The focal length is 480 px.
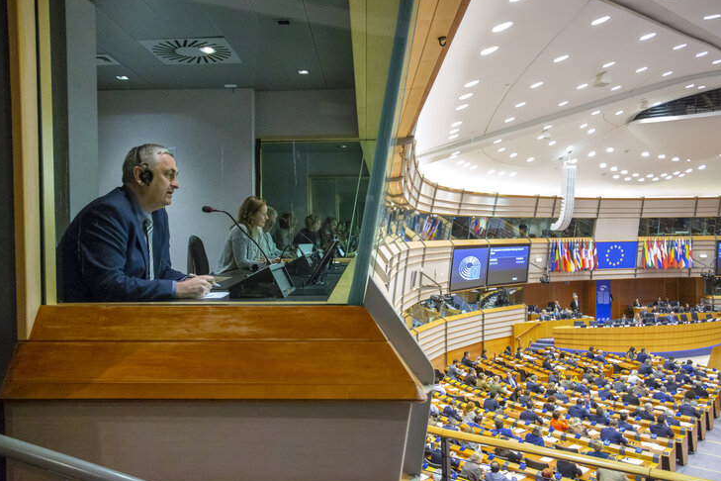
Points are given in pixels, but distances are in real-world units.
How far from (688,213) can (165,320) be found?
999 inches

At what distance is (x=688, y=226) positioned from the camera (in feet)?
71.3

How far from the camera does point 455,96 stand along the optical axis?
8088 millimetres

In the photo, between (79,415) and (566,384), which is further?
(566,384)

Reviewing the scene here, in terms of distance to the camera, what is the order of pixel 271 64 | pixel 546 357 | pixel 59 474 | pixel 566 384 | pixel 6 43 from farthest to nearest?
pixel 546 357
pixel 566 384
pixel 271 64
pixel 6 43
pixel 59 474

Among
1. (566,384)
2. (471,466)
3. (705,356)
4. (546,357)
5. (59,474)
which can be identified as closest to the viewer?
(59,474)

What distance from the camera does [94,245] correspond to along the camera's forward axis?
5.17ft

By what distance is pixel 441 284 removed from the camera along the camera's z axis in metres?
15.0

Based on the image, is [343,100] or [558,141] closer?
[343,100]

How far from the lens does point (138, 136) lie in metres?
1.69

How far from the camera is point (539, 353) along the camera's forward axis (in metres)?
14.8

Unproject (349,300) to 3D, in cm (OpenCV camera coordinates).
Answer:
(-3, 19, 150)

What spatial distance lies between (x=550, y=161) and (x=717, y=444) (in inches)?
420

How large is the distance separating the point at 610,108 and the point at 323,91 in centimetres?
1239

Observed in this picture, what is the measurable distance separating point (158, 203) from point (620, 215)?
2286cm

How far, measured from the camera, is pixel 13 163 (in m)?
1.43

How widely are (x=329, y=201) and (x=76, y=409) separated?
0.94m

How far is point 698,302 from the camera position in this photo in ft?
72.6

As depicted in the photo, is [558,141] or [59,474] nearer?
[59,474]

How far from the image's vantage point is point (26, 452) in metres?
1.17

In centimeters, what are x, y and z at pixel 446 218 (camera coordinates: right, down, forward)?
(287, -74, 1601)

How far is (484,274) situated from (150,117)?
15765mm

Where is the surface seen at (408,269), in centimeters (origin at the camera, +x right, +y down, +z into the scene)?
(121, 73, 1199)
